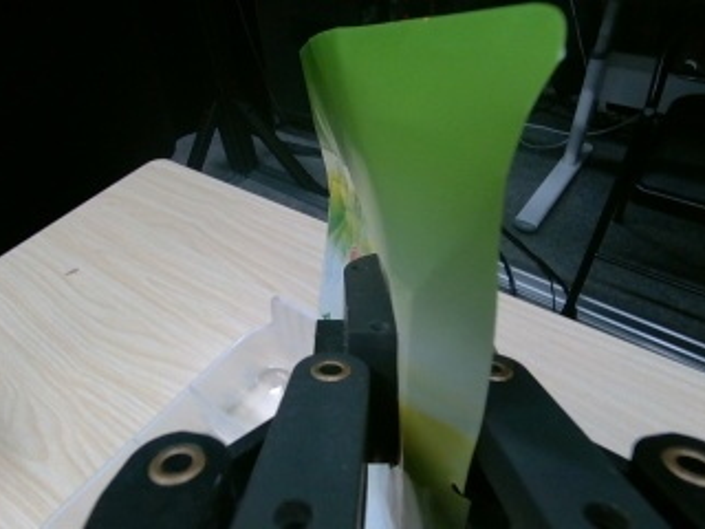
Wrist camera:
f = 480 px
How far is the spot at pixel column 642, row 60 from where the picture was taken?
1.305 metres or so.
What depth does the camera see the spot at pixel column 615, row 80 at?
The depth is 1.377 metres.
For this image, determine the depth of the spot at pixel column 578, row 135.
Its depth is about 1.511 metres.
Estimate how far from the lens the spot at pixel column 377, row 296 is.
0.092 metres from the camera.
